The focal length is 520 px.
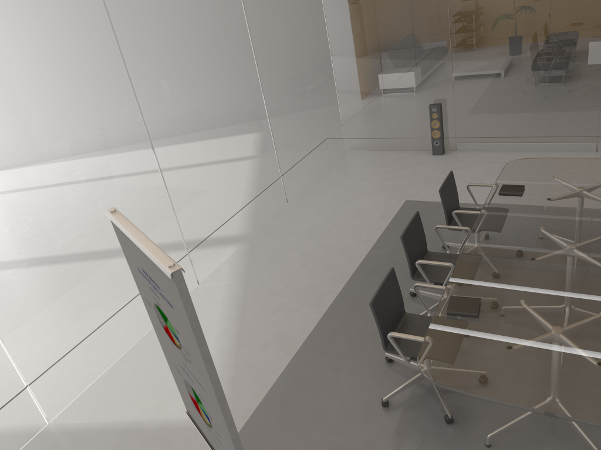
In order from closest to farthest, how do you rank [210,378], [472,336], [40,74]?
[210,378] < [472,336] < [40,74]

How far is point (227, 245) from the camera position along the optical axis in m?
5.76

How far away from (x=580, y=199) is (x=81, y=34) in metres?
4.07

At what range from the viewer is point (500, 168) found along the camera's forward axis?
651cm

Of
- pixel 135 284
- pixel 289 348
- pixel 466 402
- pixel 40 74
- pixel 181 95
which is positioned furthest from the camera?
pixel 181 95

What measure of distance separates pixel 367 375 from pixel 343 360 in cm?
27

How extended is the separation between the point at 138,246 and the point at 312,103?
5.80 m

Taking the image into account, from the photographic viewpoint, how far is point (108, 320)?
174 inches

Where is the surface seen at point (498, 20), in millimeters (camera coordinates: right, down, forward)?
(2371, -2456, 6231)

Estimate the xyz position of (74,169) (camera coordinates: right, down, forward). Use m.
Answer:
(-1.75, -0.43, 4.04)

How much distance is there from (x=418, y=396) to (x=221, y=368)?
158 cm

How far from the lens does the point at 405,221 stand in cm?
576

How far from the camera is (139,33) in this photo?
4486 millimetres

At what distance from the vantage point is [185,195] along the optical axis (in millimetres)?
5118

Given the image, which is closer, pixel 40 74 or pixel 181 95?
pixel 40 74

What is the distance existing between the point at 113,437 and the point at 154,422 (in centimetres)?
30

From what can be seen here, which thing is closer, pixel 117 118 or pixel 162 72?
pixel 117 118

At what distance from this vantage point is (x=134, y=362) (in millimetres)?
4467

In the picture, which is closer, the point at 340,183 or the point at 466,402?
the point at 466,402

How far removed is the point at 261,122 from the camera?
614 cm

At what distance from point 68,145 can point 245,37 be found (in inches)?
101

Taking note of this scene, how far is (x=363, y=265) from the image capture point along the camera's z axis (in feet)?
16.9

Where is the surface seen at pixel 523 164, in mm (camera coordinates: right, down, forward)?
(2055, -561, 4803)
